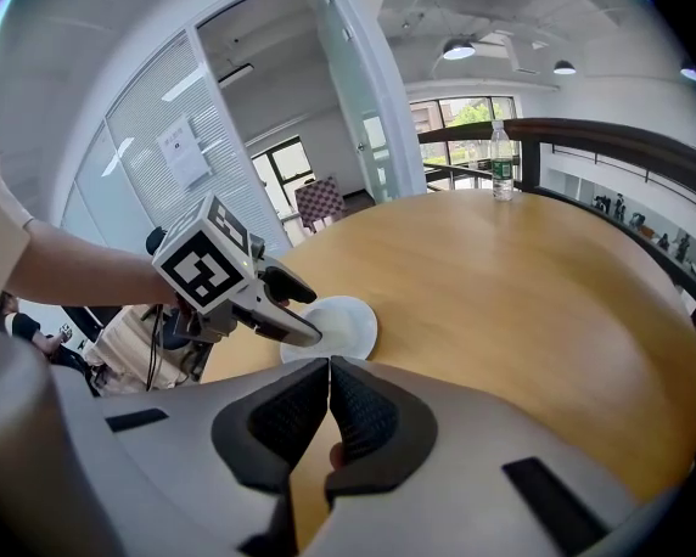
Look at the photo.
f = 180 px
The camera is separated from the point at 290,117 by 263.7 cm.
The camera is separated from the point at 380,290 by 32.3 cm.
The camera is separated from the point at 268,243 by 127.8 cm.
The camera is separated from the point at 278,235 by 124.5 cm.
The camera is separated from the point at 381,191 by 161.2 cm.
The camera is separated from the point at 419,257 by 36.0 cm.
